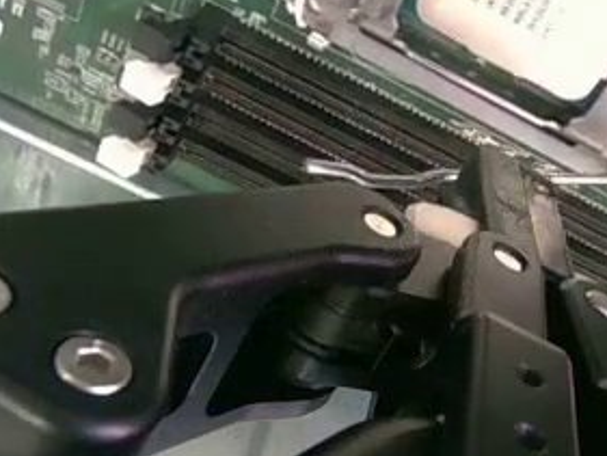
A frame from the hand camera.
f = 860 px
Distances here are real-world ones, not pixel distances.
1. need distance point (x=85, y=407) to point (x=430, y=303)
It's about 5.3 cm.
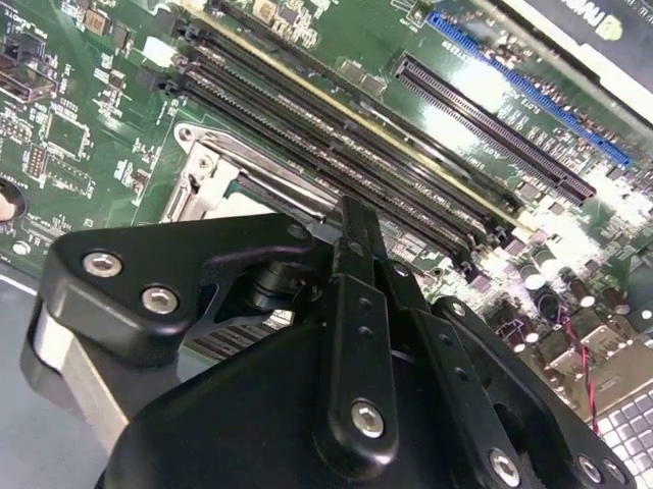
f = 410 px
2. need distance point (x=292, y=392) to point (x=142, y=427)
It's about 2.5 cm.
